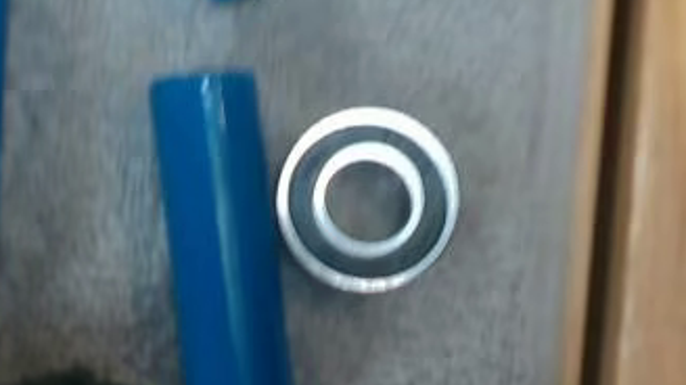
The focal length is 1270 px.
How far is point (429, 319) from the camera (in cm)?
22.2
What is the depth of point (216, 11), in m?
0.218
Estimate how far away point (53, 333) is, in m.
0.212
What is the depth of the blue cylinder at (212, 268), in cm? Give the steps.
Physical size: about 1.6 cm
Edge pixels: (175, 273), (277, 261)
Size in pixels = sqrt((277 - 175)^2 + (273 - 261)^2) = 103 px
Depth = focal length * physical size / size in pixels = 1270 * 1.6 / 103 = 19.7 cm
